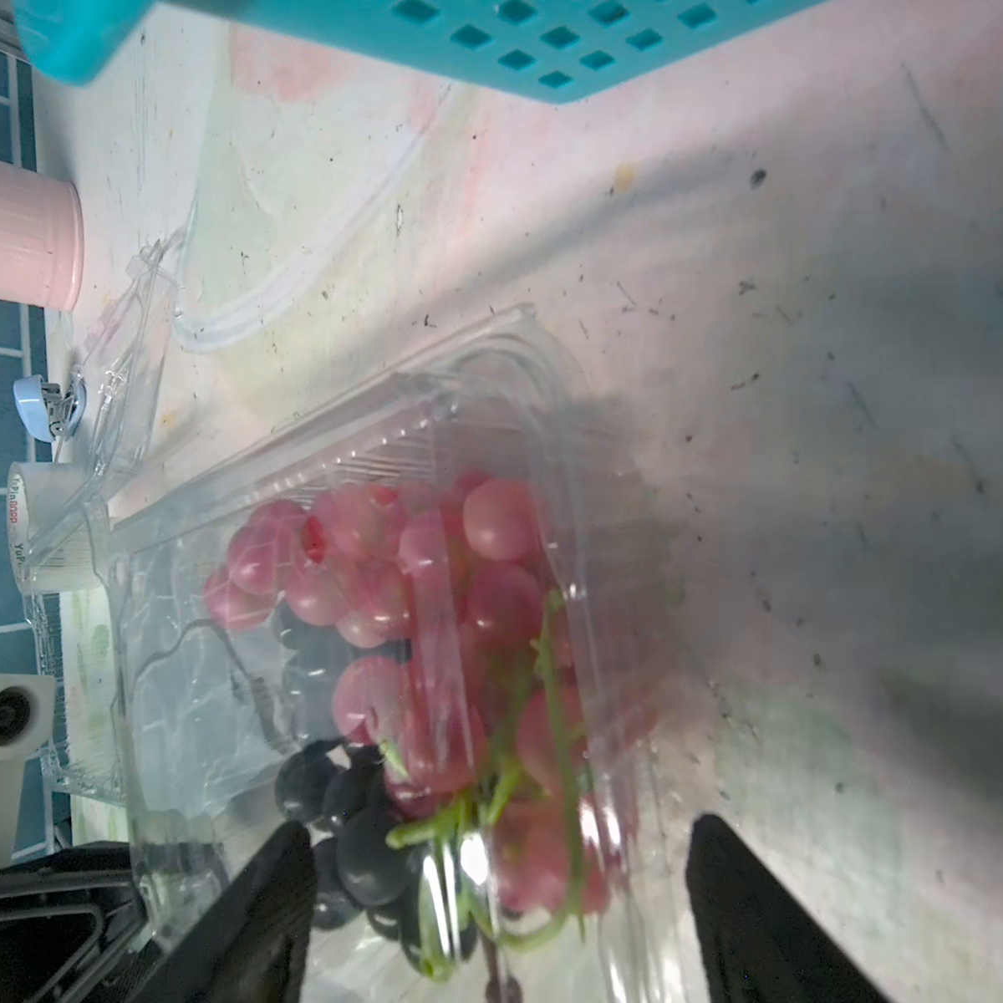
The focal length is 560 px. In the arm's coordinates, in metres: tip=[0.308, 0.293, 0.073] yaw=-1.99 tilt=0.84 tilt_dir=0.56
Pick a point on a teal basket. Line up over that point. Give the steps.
Teal basket: pixel (547, 50)
Spot straight below the gripper: (646, 729)
Gap right in the image ~ -0.007 m
Gap up in the image ~ 0.137 m
Image right, in the arm's axes = (cos(yaw), sin(yaw)) = (cos(-1.99), sin(-1.99)) = (-0.407, -0.913)
Image up, in the arm's axes = (-sin(yaw), cos(yaw)) = (0.913, -0.407)
Move = gap right * image right + gap up * image up = -0.007 * (-0.407, -0.913) + 0.137 * (0.913, -0.407) = (0.128, -0.049) m
Target = tip + move = (0.308, 0.293) + (0.128, -0.049) = (0.436, 0.244) m
Distance to move = sqrt(0.128**2 + (-0.049)**2) = 0.137 m
Lined up before the move (within 0.02 m)? 0.137 >= 0.02, so no
